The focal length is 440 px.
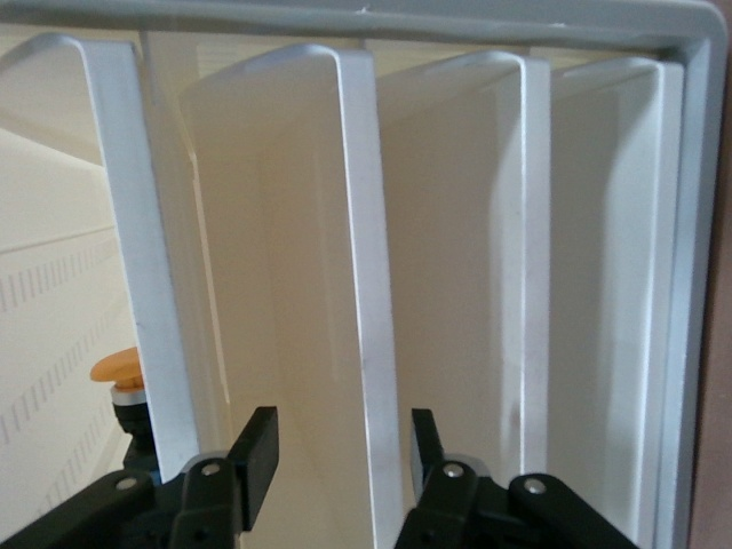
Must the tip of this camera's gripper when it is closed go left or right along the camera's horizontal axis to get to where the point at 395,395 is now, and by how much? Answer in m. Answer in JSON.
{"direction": "right", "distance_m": 0.019}

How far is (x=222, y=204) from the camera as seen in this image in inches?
17.12

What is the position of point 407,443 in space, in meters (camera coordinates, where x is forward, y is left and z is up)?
(0.208, -0.018, -0.077)

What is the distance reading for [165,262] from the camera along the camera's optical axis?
0.403 ft

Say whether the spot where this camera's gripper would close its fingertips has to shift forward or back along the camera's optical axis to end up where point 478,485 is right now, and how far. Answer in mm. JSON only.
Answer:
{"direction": "back", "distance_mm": 52}

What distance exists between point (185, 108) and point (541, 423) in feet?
0.673

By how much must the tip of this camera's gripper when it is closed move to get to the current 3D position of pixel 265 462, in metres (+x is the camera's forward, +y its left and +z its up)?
(-0.017, 0.024, 0.001)

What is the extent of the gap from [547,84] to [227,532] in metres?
0.167

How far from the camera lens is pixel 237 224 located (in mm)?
442

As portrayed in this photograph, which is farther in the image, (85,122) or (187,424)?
(85,122)

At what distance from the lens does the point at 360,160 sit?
0.449 feet

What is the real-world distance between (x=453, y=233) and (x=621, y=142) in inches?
3.38

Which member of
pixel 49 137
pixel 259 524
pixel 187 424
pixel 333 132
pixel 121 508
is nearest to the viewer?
pixel 121 508

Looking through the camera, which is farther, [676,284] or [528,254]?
[676,284]

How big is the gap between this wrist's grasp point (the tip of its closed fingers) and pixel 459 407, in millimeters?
87

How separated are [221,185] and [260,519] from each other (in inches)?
11.63

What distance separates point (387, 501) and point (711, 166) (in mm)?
190

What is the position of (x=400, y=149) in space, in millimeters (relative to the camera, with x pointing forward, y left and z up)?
(256, -18, 75)

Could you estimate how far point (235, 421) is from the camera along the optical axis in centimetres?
45.9

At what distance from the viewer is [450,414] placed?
0.240m

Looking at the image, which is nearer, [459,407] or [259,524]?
[459,407]

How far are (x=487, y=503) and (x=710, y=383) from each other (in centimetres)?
15.7

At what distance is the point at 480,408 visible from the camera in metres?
0.211

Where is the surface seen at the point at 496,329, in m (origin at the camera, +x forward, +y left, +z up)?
(0.191, -0.055, -0.022)

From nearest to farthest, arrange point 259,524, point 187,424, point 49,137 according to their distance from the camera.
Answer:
point 187,424
point 49,137
point 259,524

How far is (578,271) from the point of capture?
236 mm

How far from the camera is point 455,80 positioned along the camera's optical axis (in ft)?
0.574
